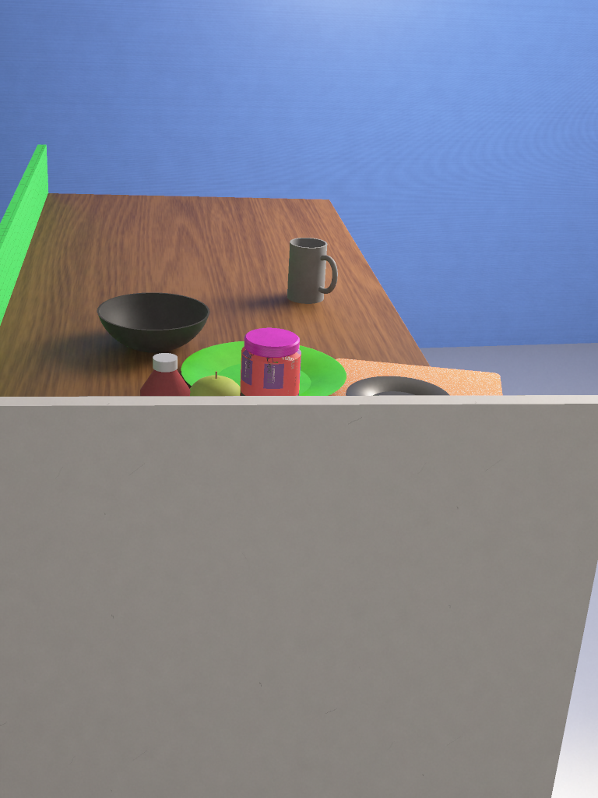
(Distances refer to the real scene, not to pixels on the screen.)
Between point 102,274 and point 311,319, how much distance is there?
44.2 centimetres

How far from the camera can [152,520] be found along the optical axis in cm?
101.4

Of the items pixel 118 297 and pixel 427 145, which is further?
pixel 427 145

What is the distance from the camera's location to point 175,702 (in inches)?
43.51

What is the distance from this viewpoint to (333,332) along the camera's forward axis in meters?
1.830

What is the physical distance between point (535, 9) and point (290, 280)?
2313 millimetres

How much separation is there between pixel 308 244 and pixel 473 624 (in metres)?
1.022

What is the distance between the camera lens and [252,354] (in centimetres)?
135.9

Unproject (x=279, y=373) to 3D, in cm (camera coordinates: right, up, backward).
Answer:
(-2.5, 3.2, -135.7)

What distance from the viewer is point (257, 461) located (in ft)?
3.286

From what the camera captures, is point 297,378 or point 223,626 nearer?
point 223,626

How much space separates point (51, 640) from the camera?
3.461ft

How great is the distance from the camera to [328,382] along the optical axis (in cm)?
159.5

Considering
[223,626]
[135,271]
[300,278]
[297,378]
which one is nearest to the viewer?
[223,626]

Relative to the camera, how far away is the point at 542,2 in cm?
377.2

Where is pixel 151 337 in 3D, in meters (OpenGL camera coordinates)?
(-0.226, 0.094, -1.646)

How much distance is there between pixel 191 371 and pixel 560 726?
72.9 cm

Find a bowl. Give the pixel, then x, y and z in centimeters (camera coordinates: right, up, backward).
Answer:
(153, 318), at (-24.2, 13.4, -179.0)
